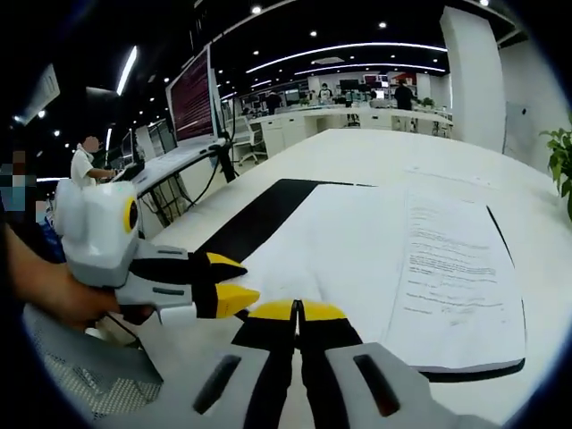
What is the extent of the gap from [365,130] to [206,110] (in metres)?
0.81

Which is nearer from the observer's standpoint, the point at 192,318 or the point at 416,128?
the point at 192,318

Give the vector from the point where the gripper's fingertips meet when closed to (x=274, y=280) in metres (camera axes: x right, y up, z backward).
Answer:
(-0.025, -0.008, -0.083)

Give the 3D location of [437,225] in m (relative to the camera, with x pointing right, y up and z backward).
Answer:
(0.207, -0.009, -0.214)

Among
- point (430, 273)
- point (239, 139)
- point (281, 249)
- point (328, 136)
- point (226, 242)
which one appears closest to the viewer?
point (430, 273)

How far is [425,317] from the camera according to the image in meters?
0.12

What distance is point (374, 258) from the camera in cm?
20.0

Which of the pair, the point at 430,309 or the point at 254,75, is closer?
the point at 430,309

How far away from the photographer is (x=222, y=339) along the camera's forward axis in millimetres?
155

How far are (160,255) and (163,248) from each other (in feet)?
0.05

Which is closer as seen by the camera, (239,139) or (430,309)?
(430,309)

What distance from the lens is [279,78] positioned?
4.85m

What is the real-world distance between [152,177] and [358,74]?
710.7cm

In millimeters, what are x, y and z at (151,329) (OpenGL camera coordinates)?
(-184, -143, -161)

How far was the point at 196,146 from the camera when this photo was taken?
40.2 cm

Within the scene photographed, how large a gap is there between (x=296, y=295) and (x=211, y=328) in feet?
0.33

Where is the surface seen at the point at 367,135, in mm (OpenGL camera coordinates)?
(345, 390, -767)

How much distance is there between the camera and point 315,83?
4.92 metres

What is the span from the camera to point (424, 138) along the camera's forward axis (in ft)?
2.17

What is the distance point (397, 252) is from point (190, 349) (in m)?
0.26

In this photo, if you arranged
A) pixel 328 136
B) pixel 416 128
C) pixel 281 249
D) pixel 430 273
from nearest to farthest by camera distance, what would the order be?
1. pixel 430 273
2. pixel 281 249
3. pixel 328 136
4. pixel 416 128

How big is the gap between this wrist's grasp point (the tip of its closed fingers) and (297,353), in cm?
6.5

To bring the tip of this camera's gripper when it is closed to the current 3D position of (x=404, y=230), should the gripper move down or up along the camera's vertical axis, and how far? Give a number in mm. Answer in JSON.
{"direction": "up", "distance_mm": 47}

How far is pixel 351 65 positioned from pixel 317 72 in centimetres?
123.0

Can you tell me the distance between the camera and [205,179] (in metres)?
1.84

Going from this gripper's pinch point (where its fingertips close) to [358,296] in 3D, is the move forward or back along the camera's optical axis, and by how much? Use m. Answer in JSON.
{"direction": "forward", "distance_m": 0.040}

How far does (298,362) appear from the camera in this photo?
0.425 feet
